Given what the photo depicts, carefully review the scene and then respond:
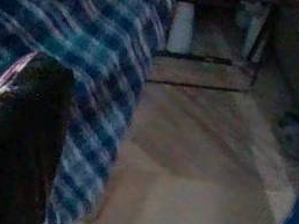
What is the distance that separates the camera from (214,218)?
917 millimetres

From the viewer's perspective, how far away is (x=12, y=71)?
9.1cm

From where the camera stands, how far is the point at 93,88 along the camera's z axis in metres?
0.226

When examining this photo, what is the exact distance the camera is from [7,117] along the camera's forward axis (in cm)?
7.3

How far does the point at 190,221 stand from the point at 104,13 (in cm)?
73.3

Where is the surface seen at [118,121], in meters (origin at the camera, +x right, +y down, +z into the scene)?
(-0.016, 0.005, 0.247)

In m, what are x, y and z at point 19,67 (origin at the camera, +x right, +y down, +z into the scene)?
(-0.025, -0.009, 0.092)

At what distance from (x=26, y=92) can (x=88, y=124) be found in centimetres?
15.3

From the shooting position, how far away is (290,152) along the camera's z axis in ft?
3.497

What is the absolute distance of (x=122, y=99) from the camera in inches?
9.67

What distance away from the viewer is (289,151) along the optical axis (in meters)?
1.067

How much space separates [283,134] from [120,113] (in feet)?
3.008

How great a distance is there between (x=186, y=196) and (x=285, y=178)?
0.741 feet

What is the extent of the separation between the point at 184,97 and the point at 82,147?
966mm

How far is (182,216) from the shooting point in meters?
0.918

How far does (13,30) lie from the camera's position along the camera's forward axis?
0.200m

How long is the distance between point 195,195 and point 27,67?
2.925 ft

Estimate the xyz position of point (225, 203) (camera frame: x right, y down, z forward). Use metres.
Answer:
(0.152, 0.182, 0.947)
